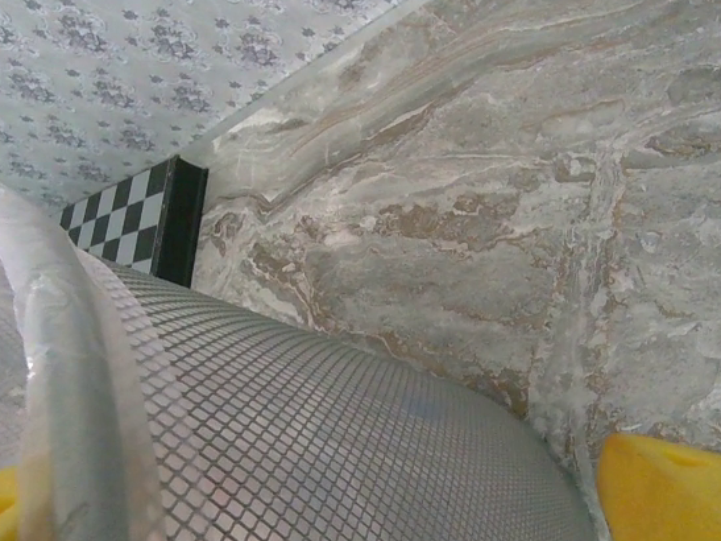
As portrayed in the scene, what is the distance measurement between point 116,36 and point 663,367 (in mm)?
561

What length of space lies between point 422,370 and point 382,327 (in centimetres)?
4.8

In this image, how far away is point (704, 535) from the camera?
66mm

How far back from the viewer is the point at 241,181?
0.561 meters

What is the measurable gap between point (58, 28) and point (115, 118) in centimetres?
13.5

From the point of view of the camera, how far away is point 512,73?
14.91 inches

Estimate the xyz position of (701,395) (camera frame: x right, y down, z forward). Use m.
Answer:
(0.173, 0.063, 0.257)

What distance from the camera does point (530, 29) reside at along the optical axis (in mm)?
379

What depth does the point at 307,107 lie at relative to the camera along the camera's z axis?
523 millimetres

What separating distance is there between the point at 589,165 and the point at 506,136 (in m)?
0.067

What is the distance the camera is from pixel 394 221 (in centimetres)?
41.2

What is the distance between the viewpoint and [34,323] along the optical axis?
85mm

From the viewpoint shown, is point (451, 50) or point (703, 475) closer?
point (703, 475)

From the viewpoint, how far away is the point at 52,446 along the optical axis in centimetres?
7.5

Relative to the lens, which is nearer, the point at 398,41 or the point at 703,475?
the point at 703,475

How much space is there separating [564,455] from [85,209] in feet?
2.212

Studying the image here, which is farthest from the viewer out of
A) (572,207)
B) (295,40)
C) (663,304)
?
(295,40)

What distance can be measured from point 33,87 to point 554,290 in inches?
23.56

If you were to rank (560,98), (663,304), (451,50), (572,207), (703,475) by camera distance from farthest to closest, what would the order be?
(451,50), (560,98), (572,207), (663,304), (703,475)

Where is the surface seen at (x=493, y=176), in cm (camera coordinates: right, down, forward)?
(9.5, -6.7, 36.6)

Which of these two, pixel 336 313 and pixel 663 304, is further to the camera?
pixel 336 313

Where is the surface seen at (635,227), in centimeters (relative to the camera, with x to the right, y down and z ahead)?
(16.1, -2.5, 29.7)

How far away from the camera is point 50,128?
64.5 cm
